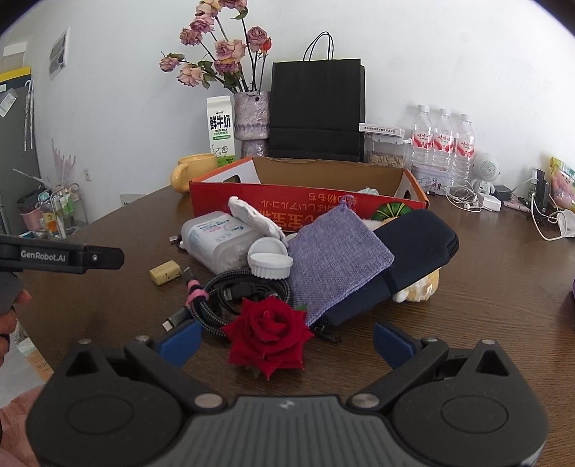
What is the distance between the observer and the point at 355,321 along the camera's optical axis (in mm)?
221

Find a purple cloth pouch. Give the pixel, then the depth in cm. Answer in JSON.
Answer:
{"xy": [338, 262], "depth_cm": 21.0}

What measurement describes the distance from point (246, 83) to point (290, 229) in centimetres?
63.4

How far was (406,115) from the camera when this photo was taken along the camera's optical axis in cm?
62.1

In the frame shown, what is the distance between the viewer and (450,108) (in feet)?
1.825

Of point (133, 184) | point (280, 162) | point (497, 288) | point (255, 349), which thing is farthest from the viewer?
point (133, 184)

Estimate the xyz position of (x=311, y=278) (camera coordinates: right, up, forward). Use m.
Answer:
(0.020, -0.015, 0.221)

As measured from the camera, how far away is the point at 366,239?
0.674 ft

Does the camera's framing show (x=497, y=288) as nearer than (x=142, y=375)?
No

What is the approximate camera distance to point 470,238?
36.8 cm

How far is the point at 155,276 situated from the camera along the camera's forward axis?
261mm

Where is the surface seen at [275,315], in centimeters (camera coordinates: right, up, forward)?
(-0.8, -3.7, 17.5)

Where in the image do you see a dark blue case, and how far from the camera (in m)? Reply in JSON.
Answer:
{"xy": [417, 248], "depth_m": 0.191}

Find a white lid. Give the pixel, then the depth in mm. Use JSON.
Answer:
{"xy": [271, 265], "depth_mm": 245}

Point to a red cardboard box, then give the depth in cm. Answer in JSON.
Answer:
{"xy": [309, 208], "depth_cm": 33.1}

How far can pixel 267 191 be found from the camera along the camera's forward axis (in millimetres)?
334

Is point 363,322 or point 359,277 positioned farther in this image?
point 363,322

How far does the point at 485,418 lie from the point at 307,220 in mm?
314

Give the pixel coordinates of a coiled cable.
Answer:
[237, 291]

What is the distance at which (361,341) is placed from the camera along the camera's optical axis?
202mm

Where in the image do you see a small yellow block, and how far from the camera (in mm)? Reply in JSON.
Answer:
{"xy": [164, 272], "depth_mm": 267}

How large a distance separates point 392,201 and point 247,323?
0.223 meters

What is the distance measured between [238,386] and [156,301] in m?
0.132
